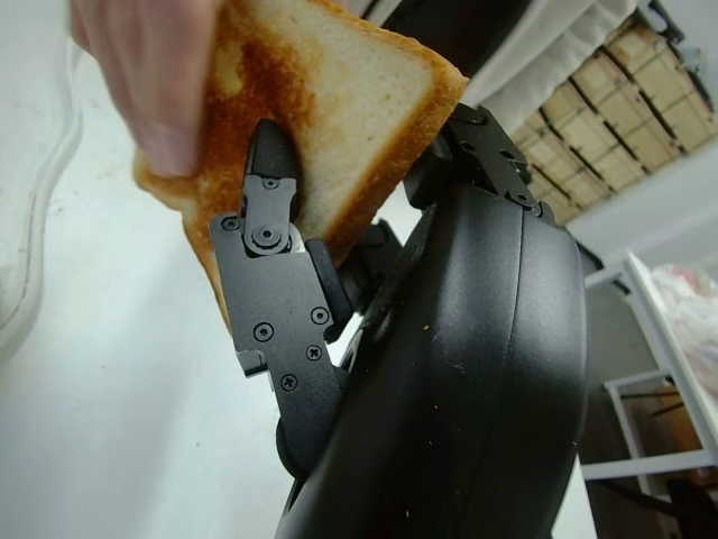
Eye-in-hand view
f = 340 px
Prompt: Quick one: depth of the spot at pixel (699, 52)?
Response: It's 84 in away.

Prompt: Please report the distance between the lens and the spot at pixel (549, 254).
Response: The spot at pixel (549, 254) sits about 3 in away.

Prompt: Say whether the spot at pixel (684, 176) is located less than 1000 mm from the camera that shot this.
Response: no

